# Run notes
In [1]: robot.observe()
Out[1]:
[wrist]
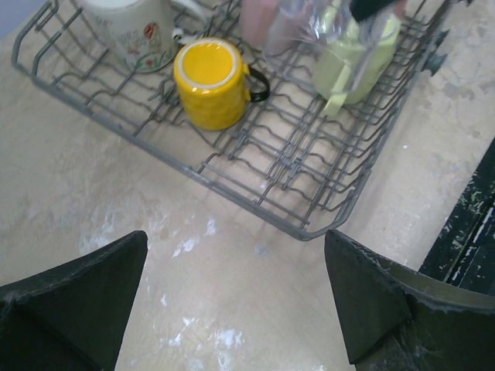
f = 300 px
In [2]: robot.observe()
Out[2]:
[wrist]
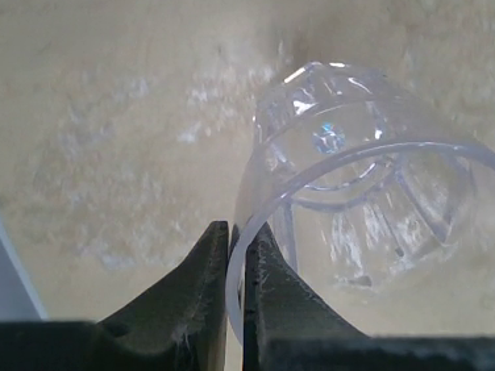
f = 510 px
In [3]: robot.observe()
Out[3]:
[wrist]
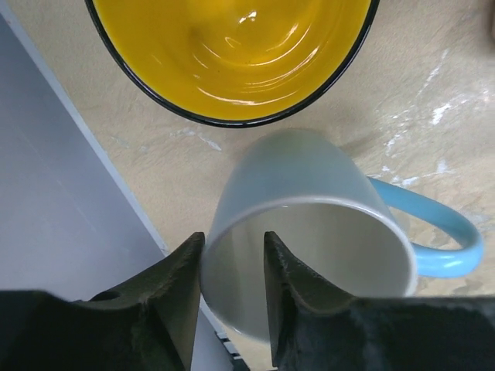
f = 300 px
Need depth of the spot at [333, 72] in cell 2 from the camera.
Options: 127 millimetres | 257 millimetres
257 millimetres
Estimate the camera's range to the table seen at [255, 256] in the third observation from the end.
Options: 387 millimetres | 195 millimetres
387 millimetres
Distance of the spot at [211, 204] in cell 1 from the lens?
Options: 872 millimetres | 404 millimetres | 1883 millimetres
404 millimetres
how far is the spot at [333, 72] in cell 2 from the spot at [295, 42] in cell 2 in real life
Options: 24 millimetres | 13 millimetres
24 millimetres
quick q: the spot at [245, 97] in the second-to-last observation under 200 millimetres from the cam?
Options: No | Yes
No
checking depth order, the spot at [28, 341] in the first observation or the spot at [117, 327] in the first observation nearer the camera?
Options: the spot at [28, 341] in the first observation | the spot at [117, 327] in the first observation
the spot at [28, 341] in the first observation
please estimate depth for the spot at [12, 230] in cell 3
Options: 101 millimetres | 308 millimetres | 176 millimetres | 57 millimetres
176 millimetres
